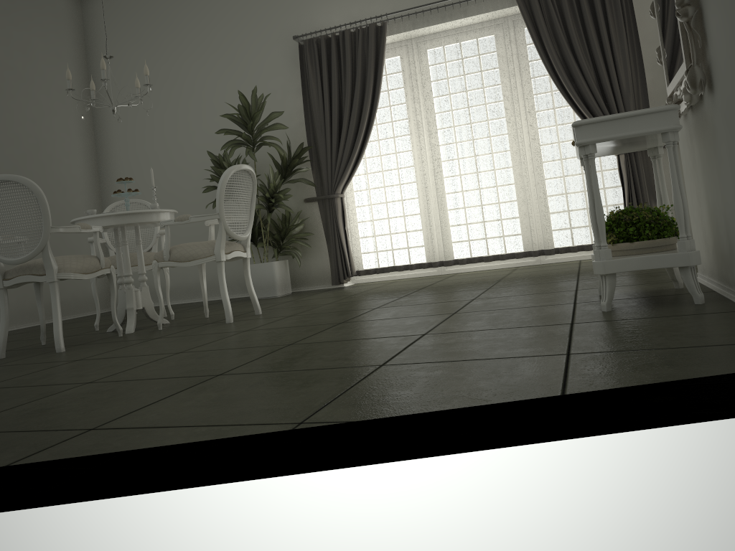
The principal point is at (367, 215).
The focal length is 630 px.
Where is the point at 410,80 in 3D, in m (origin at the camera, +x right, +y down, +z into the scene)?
(0.43, -1.35, 6.34)

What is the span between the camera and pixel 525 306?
3120 mm

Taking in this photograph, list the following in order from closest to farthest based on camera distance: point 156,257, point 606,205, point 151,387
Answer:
point 151,387 → point 156,257 → point 606,205

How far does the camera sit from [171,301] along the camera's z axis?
734 cm

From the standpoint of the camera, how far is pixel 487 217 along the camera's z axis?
6.11 metres

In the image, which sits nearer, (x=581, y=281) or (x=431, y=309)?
(x=431, y=309)

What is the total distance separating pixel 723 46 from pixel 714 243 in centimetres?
102

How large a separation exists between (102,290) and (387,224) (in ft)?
11.8

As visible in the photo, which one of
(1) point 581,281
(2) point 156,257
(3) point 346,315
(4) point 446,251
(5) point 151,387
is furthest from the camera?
(4) point 446,251

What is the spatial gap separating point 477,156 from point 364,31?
1.70 metres

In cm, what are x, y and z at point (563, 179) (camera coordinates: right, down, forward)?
(182, -33, 588)

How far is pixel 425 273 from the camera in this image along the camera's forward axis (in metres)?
6.60

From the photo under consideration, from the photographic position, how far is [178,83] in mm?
7323

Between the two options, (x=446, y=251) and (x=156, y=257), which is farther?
(x=446, y=251)

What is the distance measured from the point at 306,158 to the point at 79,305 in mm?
3079

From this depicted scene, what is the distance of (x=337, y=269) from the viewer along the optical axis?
6372 mm

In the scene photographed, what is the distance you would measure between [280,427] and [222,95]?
612cm

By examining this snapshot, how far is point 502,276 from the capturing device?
5.30 meters

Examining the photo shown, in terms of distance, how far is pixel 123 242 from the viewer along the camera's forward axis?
4.51 meters

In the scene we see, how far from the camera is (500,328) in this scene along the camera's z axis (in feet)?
8.32

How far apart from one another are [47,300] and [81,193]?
1.33m

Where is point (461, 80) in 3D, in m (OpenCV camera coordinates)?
(0.92, -1.31, 6.17)

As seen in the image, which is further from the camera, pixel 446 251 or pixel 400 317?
pixel 446 251
